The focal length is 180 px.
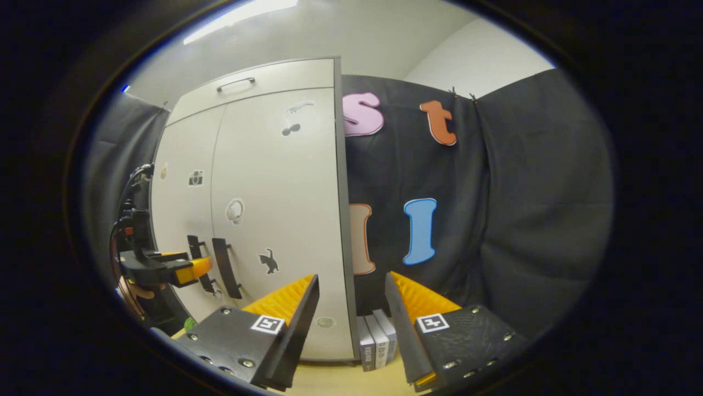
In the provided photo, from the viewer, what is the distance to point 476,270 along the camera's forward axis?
26.98 inches

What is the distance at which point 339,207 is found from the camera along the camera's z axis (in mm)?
296

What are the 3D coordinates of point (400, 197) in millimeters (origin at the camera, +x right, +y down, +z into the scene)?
(167, -19, 606)

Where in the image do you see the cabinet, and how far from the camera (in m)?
(274, 181), 0.280 m

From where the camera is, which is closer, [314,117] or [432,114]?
[314,117]

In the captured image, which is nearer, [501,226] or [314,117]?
[314,117]

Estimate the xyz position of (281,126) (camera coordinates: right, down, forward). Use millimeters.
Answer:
(-134, -162, 283)

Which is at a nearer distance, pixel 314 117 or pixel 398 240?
pixel 314 117

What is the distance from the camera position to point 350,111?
1.921ft

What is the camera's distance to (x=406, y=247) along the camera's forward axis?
61.7cm

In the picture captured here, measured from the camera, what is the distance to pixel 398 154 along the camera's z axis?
1.976 ft

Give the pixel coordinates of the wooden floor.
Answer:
(351, 382)

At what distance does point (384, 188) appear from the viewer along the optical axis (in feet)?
1.961

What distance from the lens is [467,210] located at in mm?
638

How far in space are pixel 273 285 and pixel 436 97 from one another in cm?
101.9

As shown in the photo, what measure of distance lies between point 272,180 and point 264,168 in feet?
0.102

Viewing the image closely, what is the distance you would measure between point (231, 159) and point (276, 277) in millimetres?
264

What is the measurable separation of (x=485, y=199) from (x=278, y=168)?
2.776 ft

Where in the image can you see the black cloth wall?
(522, 209)

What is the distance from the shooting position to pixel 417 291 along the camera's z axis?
4.21 inches
